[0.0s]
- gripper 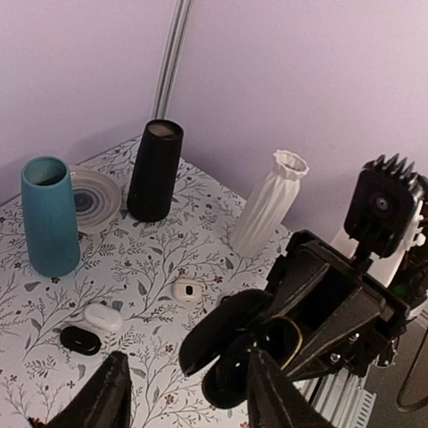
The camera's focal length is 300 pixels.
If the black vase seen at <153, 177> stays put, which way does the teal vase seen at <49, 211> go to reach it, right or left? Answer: right
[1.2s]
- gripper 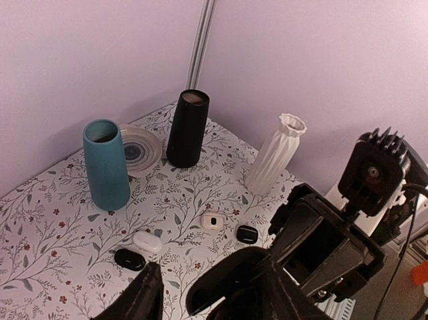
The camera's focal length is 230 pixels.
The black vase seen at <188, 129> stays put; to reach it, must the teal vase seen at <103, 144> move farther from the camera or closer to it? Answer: farther
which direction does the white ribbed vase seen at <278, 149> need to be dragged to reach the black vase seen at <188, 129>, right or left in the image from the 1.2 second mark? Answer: left
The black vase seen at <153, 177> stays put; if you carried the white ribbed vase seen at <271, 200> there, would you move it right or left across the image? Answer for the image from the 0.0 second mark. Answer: left
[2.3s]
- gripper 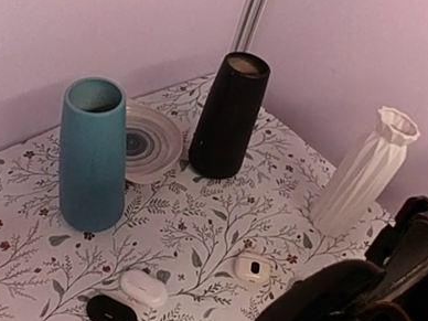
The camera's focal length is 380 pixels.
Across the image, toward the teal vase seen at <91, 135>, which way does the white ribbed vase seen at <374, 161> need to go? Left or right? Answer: left
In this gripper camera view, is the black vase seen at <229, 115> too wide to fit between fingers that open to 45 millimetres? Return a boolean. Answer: true
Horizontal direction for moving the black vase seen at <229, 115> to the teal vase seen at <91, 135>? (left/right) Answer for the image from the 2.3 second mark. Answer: left
